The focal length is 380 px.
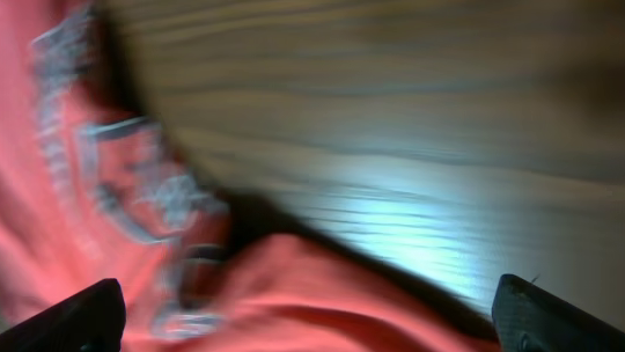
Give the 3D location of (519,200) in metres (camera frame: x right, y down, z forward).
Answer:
(0.079, 0.010, 0.145)

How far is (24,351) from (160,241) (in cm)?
15.5

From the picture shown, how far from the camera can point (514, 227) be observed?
149 millimetres

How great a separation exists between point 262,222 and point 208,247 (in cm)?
3.1

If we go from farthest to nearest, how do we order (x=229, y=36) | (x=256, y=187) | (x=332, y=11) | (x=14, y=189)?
(x=14, y=189) > (x=256, y=187) > (x=229, y=36) > (x=332, y=11)

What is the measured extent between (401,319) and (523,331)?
94mm

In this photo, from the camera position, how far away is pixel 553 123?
0.131 meters

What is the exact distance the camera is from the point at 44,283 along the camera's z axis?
0.341m

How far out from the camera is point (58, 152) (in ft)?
0.699

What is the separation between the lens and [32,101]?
0.705 ft

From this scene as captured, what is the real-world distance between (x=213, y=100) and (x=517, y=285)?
156 millimetres

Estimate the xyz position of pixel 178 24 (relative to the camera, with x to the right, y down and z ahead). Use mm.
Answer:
(-66, -75, 183)

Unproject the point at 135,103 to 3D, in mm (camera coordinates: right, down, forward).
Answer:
(-103, -42, 216)

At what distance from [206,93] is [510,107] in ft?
0.455

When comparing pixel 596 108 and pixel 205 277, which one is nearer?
pixel 596 108

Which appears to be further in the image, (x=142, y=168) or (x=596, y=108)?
(x=142, y=168)

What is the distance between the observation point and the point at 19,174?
0.924 feet

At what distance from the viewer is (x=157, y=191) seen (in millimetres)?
209

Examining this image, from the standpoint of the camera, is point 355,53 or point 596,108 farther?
point 355,53

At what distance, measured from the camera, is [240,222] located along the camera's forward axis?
0.697 ft

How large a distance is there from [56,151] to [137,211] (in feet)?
0.198

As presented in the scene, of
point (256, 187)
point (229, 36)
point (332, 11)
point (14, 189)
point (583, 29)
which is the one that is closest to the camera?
point (583, 29)

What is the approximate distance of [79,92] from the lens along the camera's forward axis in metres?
0.189
